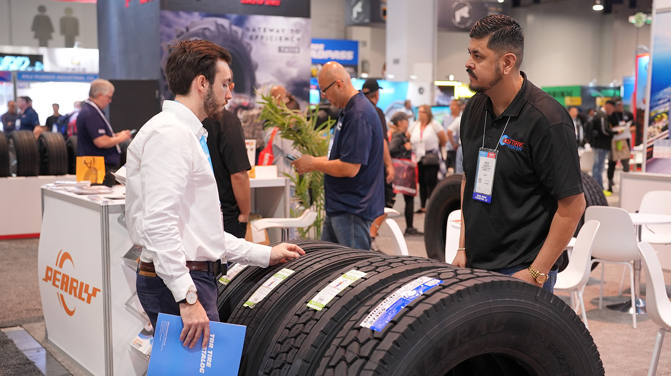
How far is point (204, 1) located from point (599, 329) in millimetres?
6041

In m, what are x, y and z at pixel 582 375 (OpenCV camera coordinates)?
(0.65, 0.49, 1.61)

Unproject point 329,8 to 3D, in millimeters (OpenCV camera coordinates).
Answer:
(-219, -6108, 20797)

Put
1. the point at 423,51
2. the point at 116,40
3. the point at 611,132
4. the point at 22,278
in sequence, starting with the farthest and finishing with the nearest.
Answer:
the point at 423,51 → the point at 611,132 → the point at 116,40 → the point at 22,278

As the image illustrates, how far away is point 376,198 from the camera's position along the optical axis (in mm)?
3734

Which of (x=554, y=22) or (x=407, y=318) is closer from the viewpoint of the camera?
(x=407, y=318)

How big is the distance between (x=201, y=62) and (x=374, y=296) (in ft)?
2.77

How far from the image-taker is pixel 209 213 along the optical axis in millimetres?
1782

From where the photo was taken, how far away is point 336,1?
20859 mm

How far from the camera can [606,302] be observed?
4.87 meters

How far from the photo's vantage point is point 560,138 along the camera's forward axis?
5.96 ft

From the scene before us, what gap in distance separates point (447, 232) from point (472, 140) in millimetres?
2210

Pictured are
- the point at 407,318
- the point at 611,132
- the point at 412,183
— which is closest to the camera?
the point at 407,318

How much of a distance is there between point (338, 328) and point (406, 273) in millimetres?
251

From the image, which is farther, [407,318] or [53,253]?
[53,253]

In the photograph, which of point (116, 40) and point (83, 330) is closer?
point (83, 330)

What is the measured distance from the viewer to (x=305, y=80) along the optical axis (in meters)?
8.62

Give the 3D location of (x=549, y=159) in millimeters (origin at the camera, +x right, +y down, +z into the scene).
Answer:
(639, -86, 1822)

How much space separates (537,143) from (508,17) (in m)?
0.40

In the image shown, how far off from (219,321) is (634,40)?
21418mm

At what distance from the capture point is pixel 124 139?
588 centimetres

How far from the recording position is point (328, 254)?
6.59ft

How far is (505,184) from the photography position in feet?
6.35
